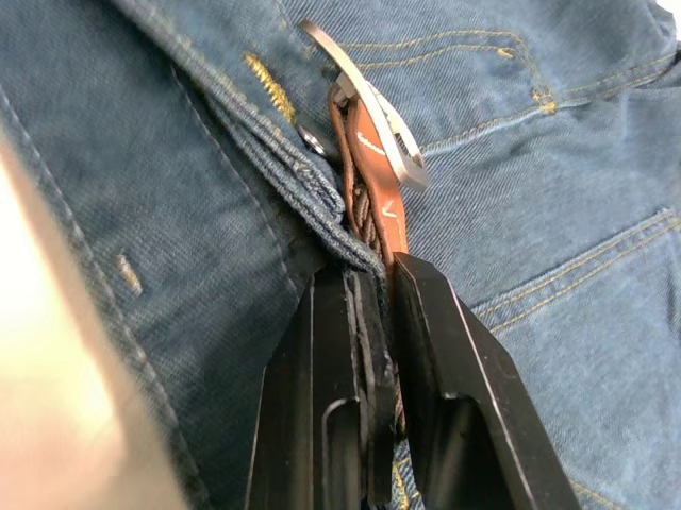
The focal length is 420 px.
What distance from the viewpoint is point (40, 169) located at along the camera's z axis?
3.16 inches

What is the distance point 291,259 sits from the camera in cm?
9.5

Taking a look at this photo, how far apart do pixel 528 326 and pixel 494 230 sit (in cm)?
3.1

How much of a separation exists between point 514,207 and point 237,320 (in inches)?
3.85

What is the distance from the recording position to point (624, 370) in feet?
0.48

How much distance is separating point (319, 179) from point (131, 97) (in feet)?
0.15

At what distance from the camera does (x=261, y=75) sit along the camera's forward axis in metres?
0.10

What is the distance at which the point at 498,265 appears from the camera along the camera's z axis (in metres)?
0.13

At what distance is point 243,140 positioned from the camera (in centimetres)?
9.1

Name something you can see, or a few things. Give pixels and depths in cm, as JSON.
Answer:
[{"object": "buckle", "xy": [367, 106], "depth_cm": 9.8}]

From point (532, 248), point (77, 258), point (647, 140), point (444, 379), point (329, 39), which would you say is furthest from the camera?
point (647, 140)

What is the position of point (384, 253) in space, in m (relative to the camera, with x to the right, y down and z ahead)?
(0.009, 0.001, 0.089)

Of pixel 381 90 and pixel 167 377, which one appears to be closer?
pixel 167 377

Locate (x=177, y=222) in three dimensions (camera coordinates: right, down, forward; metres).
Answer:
(-0.035, -0.006, 0.088)

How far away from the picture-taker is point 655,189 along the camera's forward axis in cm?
19.4

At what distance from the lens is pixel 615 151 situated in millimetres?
184

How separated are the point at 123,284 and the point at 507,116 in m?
0.14

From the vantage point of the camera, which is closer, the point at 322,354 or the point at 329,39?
the point at 322,354
